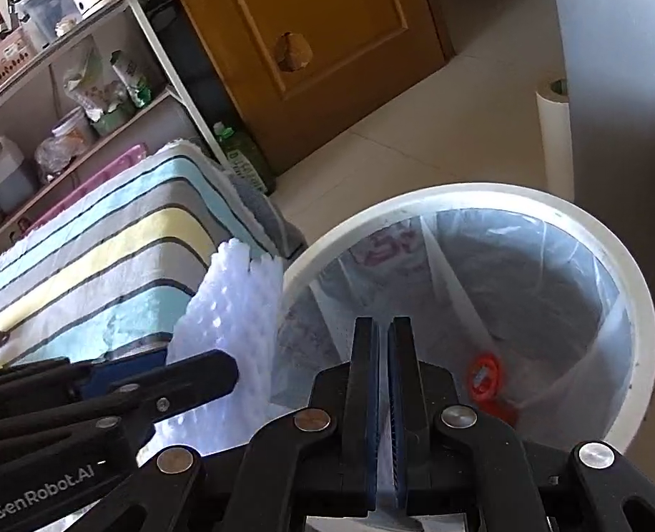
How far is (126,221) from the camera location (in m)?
0.389

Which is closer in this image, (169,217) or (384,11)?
(169,217)

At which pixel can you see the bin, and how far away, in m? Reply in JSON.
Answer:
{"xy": [642, 314], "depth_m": 0.179}

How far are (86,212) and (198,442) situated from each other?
1.310ft

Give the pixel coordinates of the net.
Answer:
(229, 307)

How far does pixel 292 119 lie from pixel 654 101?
1.087m

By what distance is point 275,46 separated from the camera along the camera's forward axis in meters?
1.170

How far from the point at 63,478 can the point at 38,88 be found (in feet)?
5.007

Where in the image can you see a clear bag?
(531,272)

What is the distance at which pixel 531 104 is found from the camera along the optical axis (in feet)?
3.740

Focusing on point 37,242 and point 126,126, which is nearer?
point 37,242

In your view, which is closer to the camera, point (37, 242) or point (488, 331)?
point (488, 331)

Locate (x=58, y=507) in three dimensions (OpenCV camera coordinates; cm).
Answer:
(-6.7, 6.0, 8.0)

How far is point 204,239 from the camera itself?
0.386 metres

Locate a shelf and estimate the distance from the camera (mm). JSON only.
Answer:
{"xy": [81, 85], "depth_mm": 1030}

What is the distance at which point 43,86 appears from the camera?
115.5cm

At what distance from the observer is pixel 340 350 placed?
1.106 ft

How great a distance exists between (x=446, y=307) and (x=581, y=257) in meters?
0.142

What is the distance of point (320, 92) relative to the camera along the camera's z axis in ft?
4.293

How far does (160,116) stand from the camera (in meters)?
1.317

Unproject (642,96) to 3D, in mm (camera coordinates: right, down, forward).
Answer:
(365, -193, 388)
